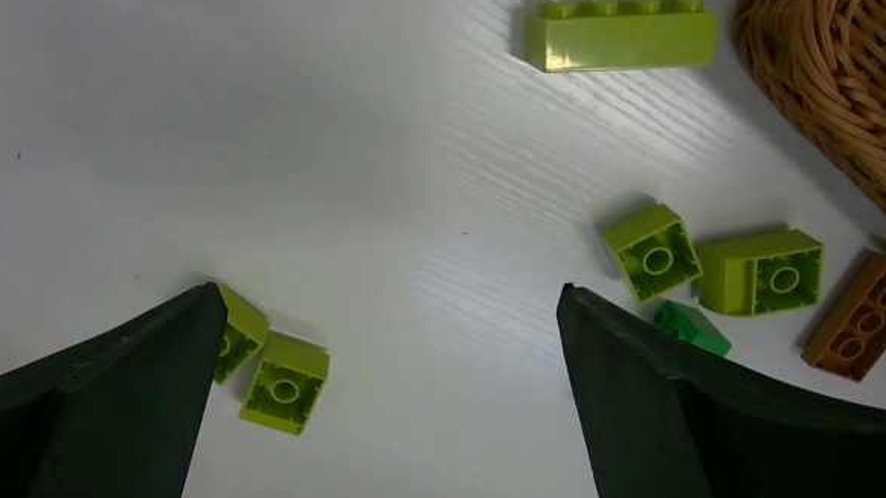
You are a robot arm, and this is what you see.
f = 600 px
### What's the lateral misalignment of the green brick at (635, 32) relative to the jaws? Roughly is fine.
About 3 inches to the right, I think.

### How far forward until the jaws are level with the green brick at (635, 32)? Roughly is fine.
4 inches from the fingertips.

